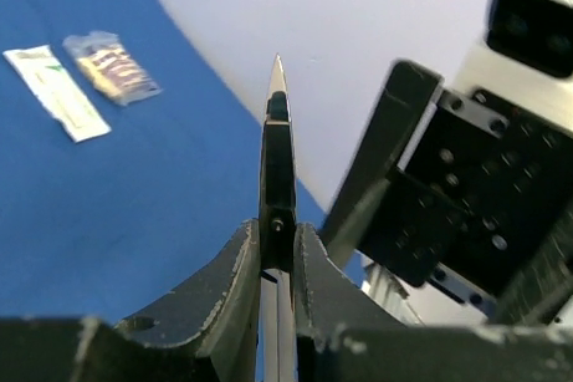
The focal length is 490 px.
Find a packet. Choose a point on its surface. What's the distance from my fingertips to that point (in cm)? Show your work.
Where the fingertips would meet: at (281, 231), depth: about 14.9 cm
Packet: at (100, 56), depth: about 63.0 cm
Ahead = object depth - fingertip depth = 63.0 - 14.9 = 48.1 cm
Right of the fingertips: about -25.2 cm
Down from the fingertips: about -17.0 cm
Straight-line distance = sqrt(ahead^2 + right^2 + down^2) = sqrt(48.1^2 + (-25.2)^2 + (-17.0)^2) = 56.9 cm
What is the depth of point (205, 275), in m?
0.098
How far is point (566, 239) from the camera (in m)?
0.190
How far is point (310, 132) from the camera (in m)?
0.895
